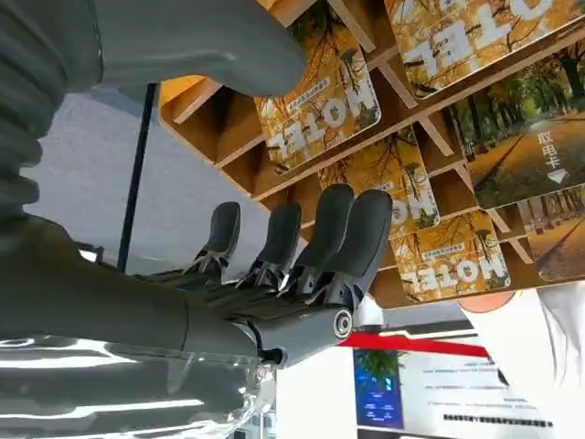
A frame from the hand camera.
From the camera's point of view, is the spot at pixel (424, 284) more than 10 inches away? Write 1 for yes and 0 for no. 0
From the camera, how far is the spot at pixel (534, 230)? Answer in a sentence. The camera sees the spot at pixel (534, 230) at a depth of 6.4 inches.
please estimate depth for the spot at pixel (440, 72)
Answer in a sentence. The camera is separated from the spot at pixel (440, 72) by 4.4 inches.
What distance separates the spot at pixel (534, 230) from the spot at pixel (387, 165)? Answer in a sentence. The direct distance between the spot at pixel (534, 230) and the spot at pixel (387, 165) works out to 2.7 inches.
Along the viewing direction, how far away is the spot at pixel (369, 174)? Answer in a sentence. Looking through the camera, the spot at pixel (369, 174) is about 6.9 inches away.
Depth of the spot at pixel (566, 78) from the viewer? Answer in a sentence. Along the camera's viewing axis, the spot at pixel (566, 78) is 4.8 inches out.
